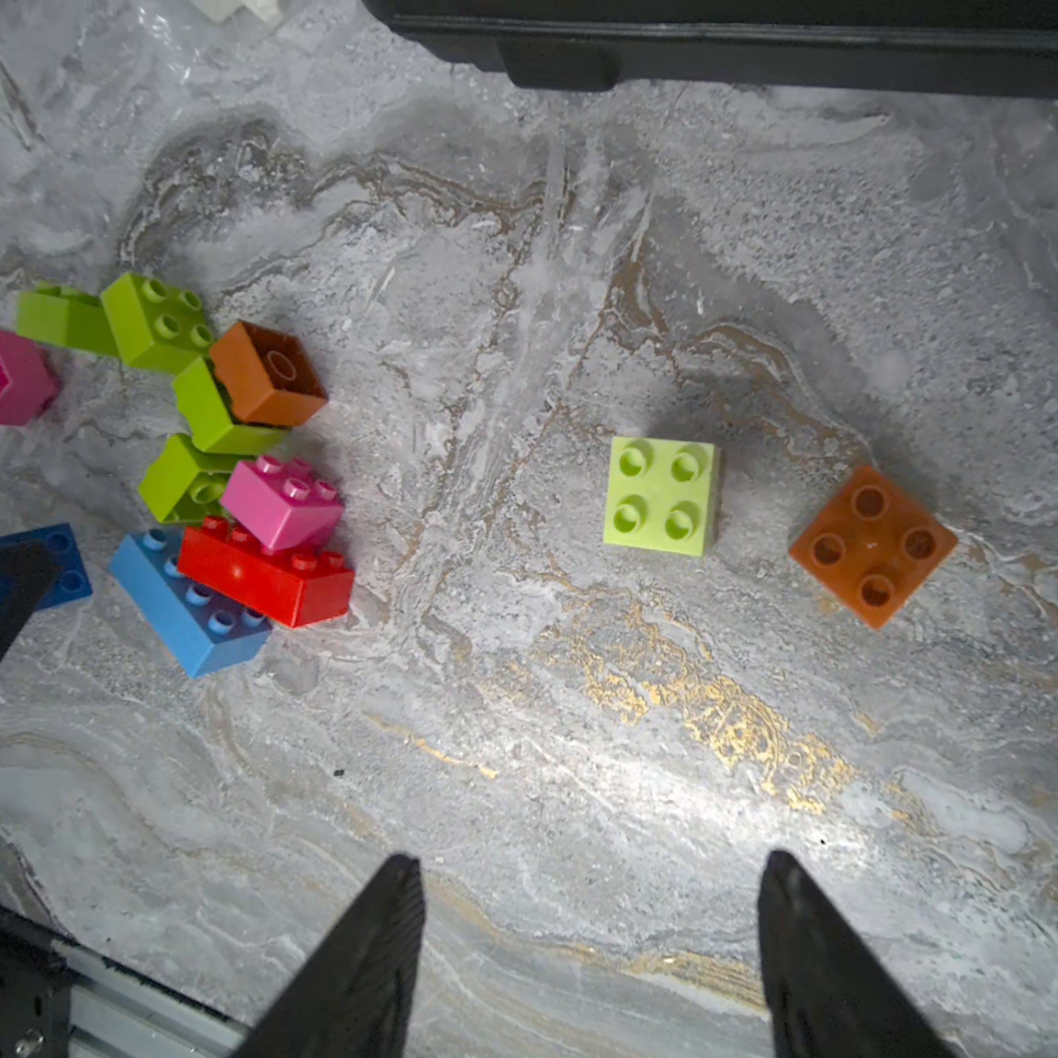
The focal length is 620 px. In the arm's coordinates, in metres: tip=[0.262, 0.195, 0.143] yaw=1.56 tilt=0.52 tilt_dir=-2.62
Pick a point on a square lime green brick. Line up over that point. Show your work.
Square lime green brick: at (659, 472)
Going straight down, the gripper lands at: (699, 682)
Offset right in the picture ≈ -0.008 m
Offset up in the picture ≈ 0.068 m
Picture right, in the arm's axes = (cos(yaw), sin(yaw)) = (cos(1.56), sin(1.56)) = (0.011, 1.000)
Picture up, in the arm's axes = (-sin(yaw), cos(yaw)) = (-1.000, 0.011)
Move = offset right × picture right + offset up × picture up = -0.008 × (0.011, 1.000) + 0.068 × (-1.000, 0.011) = (-0.068, -0.007) m
Target = tip + move = (0.262, 0.195) + (-0.068, -0.007) = (0.194, 0.188) m
Length of the move = √((-0.068)² + (-0.007)²) = 0.068 m
Lined up before moving (within 0.02 m)? 0.068 ≥ 0.02, so no
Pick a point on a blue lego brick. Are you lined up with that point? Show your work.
Blue lego brick: at (212, 633)
Going straight down, the gripper lands at: (699, 682)
Offset right in the picture ≈ -0.197 m
Offset up in the picture ≈ 0.010 m
Picture right, in the arm's axes = (cos(yaw), sin(yaw)) = (cos(1.56), sin(1.56)) = (0.011, 1.000)
Picture up, in the arm's axes = (-sin(yaw), cos(yaw)) = (-1.000, 0.011)
Move = offset right × picture right + offset up × picture up = -0.197 × (0.011, 1.000) + 0.010 × (-1.000, 0.011) = (-0.012, -0.197) m
Target = tip + move = (0.262, 0.195) + (-0.012, -0.197) = (0.250, -0.002) m
Length of the move = √((-0.012)² + (-0.197)²) = 0.197 m
Lined up (within 0.02 m)? 0.197 ≥ 0.02, so no
